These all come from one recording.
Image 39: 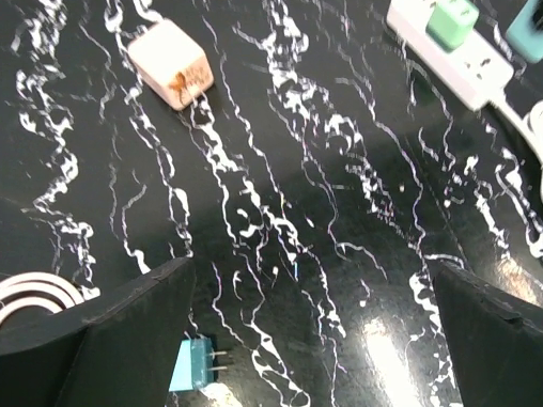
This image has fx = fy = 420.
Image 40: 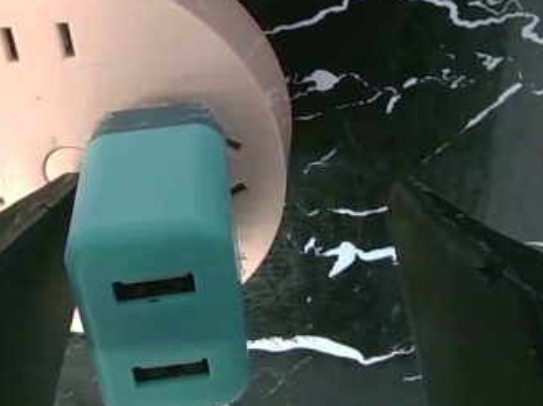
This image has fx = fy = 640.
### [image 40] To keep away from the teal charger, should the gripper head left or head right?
right

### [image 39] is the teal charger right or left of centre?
right

